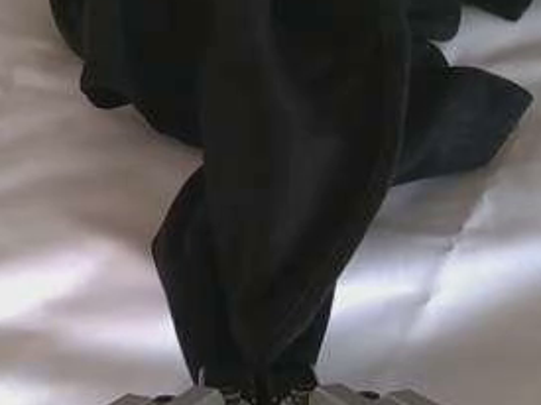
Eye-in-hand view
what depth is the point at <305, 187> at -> about 22.0 centimetres
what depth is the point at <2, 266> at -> about 28.7 centimetres
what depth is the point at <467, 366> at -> about 24.6 centimetres
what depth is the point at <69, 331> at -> about 26.8 centimetres
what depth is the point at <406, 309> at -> about 26.0 centimetres
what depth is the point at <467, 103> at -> about 29.9 centimetres
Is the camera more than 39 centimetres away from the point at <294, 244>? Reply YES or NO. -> NO
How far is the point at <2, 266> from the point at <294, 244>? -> about 13.1 centimetres
